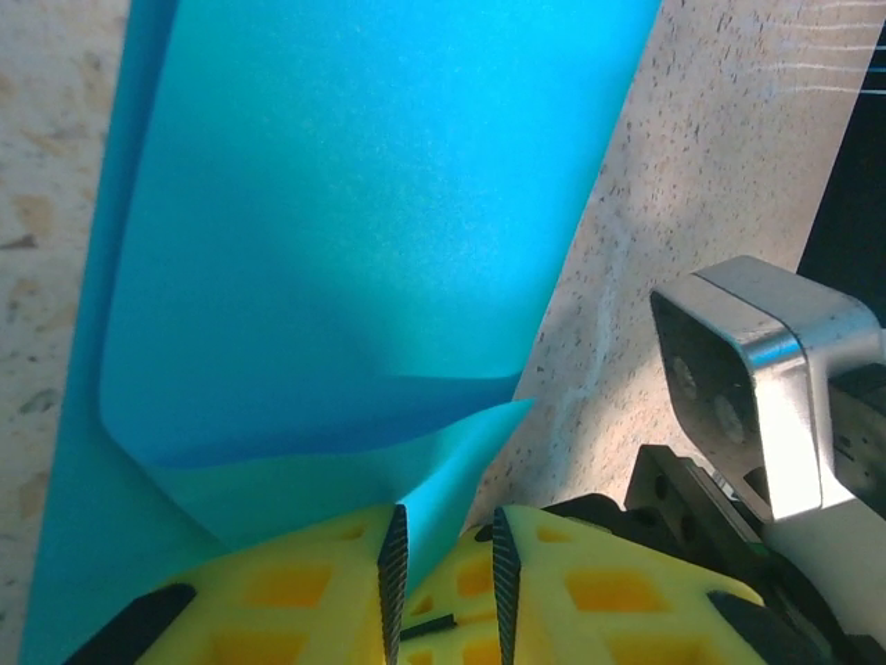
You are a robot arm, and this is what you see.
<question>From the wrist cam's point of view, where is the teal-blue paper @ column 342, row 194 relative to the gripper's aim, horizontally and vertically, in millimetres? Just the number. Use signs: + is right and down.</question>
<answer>(-16, -55)</answer>
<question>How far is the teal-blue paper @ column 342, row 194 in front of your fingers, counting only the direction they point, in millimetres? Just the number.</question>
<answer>12</answer>
